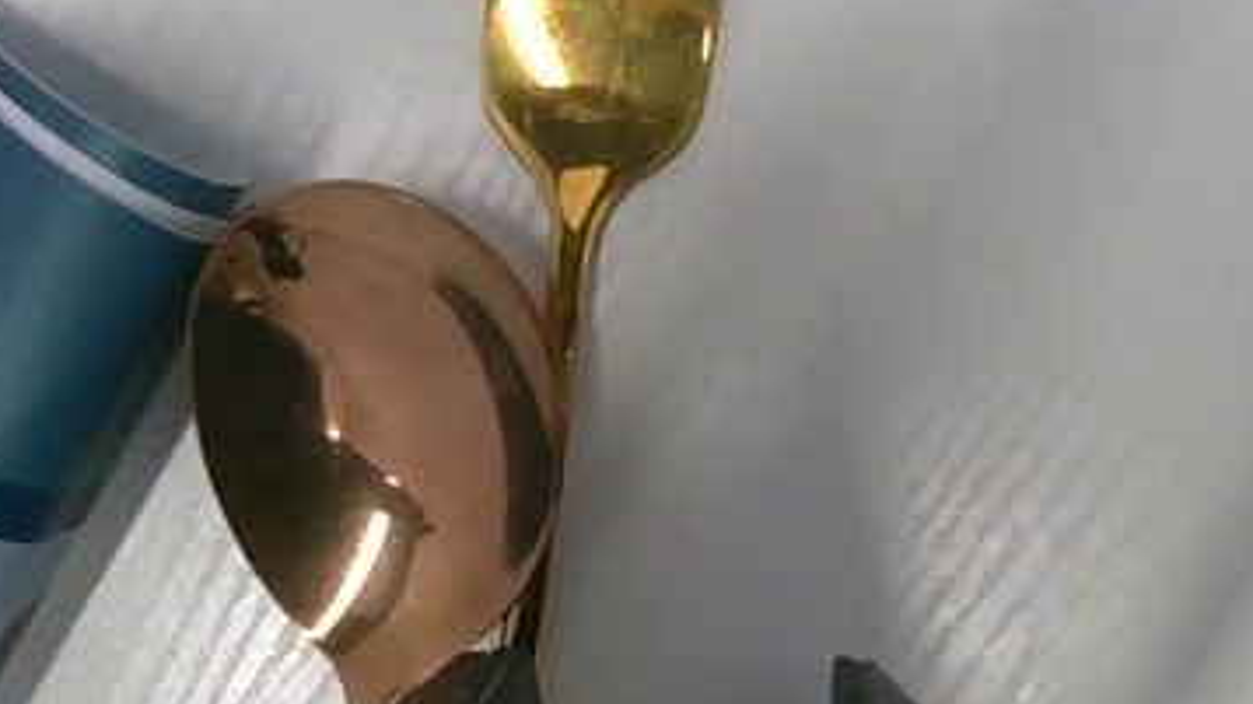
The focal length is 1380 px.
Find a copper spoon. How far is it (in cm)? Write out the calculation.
Location: (372, 373)
Edge pixels: (255, 204), (502, 615)
Size in pixels = √((502 - 255)² + (615 - 204)²) = 480 px
True size ≈ 4.5 cm
Depth = focal length × true size / size in pixels = 1380 × 4.5 / 480 = 12.9 cm
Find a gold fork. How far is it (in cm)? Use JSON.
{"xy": [600, 22], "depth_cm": 14.0}
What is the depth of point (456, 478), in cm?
12.8
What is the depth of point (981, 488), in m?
0.15
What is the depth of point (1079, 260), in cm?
14.6
